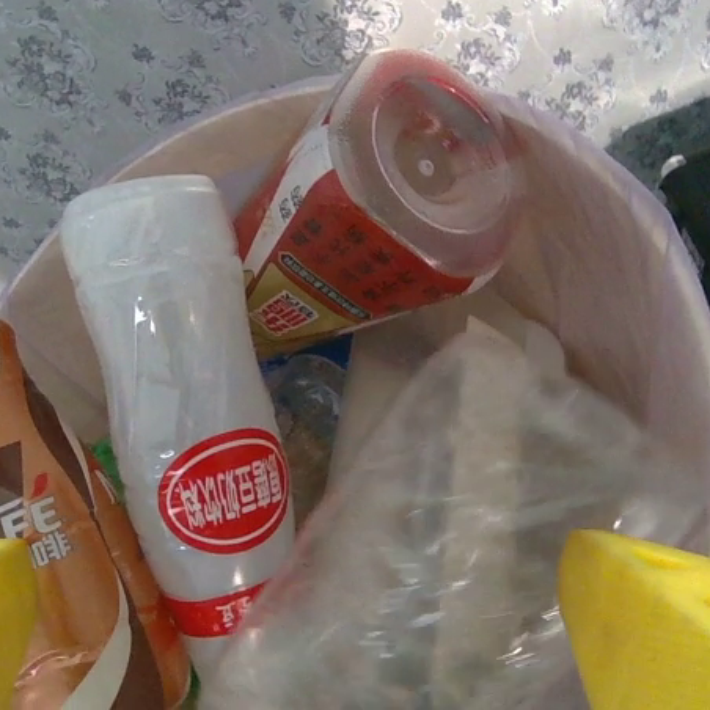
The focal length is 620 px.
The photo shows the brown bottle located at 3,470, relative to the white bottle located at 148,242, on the left.
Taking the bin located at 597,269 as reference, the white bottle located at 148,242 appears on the left side in the photo.
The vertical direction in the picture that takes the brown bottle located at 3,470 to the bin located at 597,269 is up.
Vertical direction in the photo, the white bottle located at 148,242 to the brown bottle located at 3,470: down.
